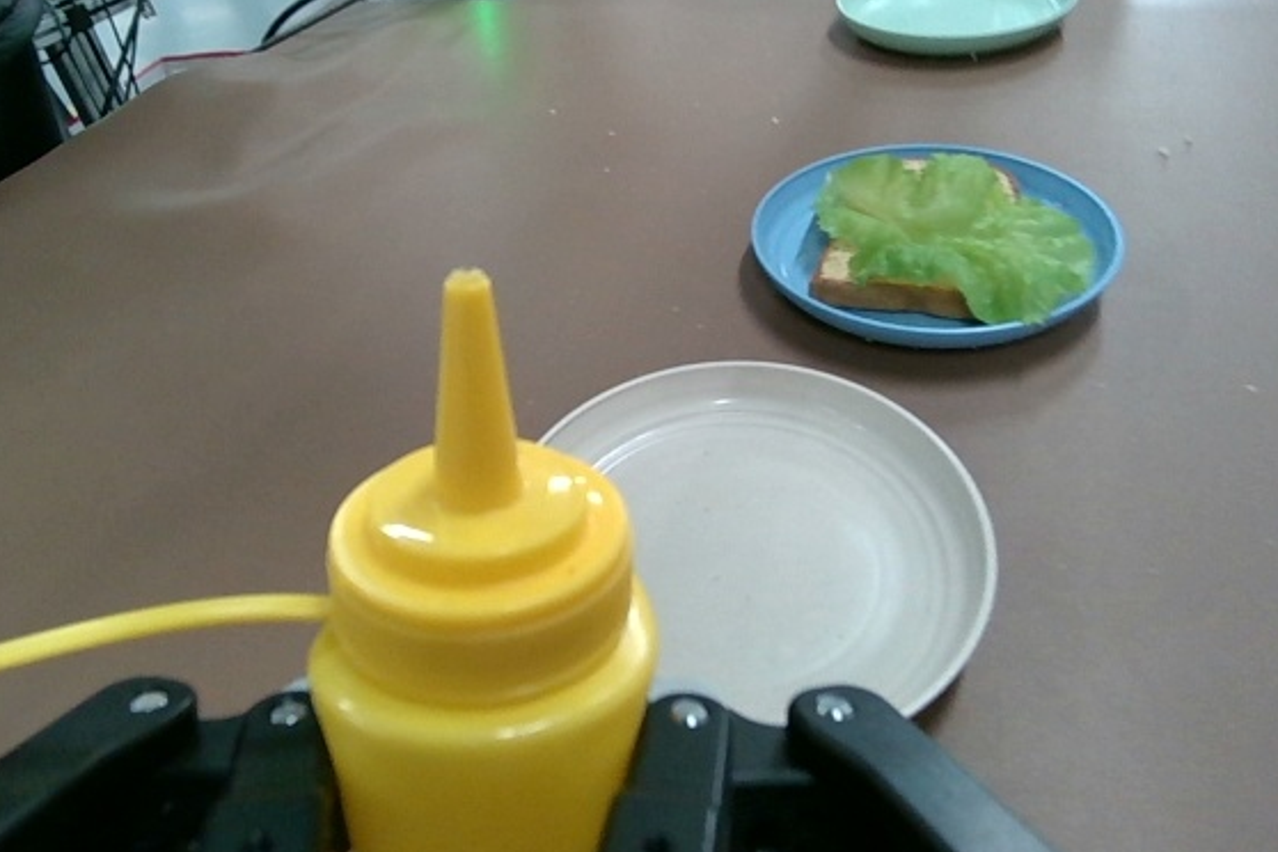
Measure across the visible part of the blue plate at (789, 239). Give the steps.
Real size: about 19.4 cm
Opposite edges: (754, 246), (1123, 246)
Apparent size = 1123 - 754 = 369 px
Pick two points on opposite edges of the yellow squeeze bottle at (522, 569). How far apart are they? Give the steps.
Real size: about 3.5 cm
Opposite edges: (328, 569), (630, 569)
Apparent size = 630 - 328 = 302 px
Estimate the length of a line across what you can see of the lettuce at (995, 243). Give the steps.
Real size: about 15.2 cm
Opposite edges: (823, 190), (1092, 273)
Apparent size = sqrt((1092 - 823)^2 + (273 - 190)^2) = 282 px
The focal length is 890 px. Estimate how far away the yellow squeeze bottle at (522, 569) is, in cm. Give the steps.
Depth = focal length * real size / apparent size = 890 * 3.5 / 302 = 10.3 cm
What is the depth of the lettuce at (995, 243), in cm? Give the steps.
Depth = focal length * real size / apparent size = 890 * 15.2 / 282 = 48.0 cm
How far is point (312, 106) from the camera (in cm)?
85.1
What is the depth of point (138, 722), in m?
0.108
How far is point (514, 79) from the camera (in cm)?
83.6
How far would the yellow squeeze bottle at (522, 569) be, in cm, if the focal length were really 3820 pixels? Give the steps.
Depth = focal length * real size / apparent size = 3820 * 3.5 / 302 = 44.3 cm
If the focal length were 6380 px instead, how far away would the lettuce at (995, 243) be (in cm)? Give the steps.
Depth = focal length * real size / apparent size = 6380 * 15.2 / 282 = 343.9 cm
